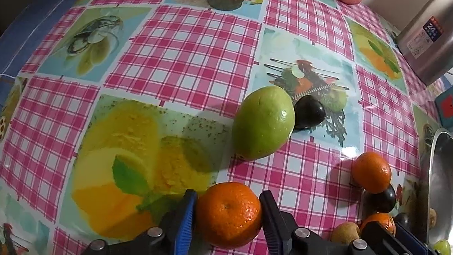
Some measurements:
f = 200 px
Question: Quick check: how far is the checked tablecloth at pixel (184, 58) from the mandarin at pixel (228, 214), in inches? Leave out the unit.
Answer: 5.4

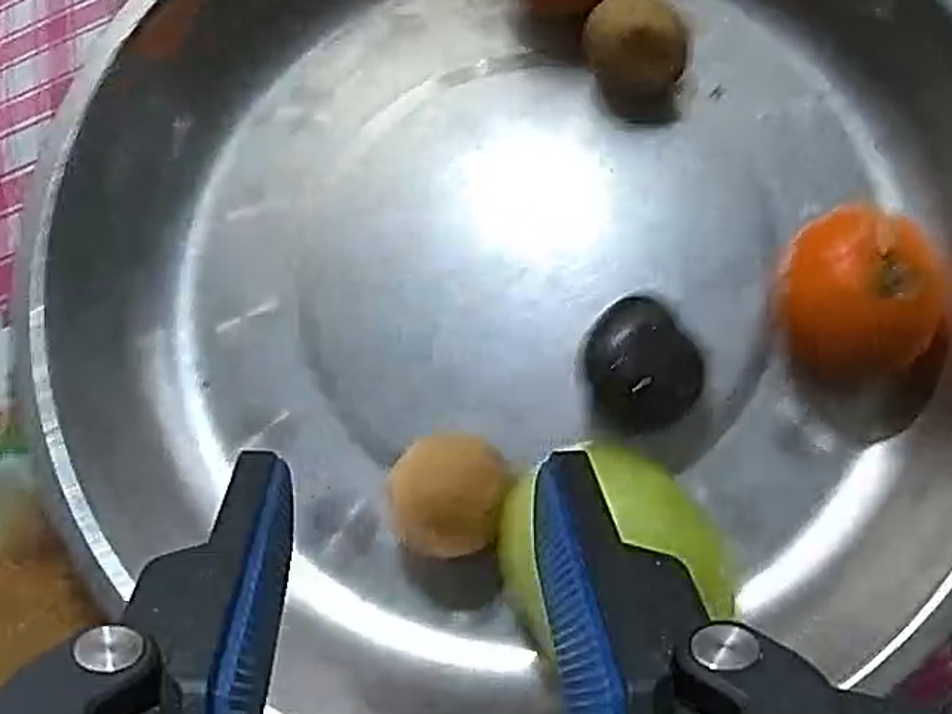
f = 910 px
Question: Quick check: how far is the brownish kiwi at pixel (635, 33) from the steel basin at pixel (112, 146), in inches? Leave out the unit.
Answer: 5.1

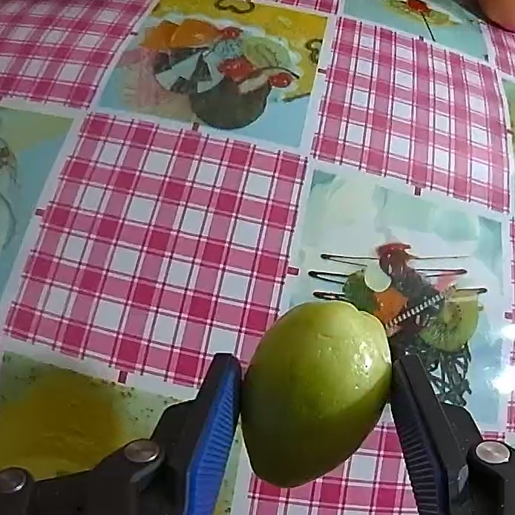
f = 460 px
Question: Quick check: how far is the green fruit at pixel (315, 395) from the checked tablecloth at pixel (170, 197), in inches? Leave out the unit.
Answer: 5.6

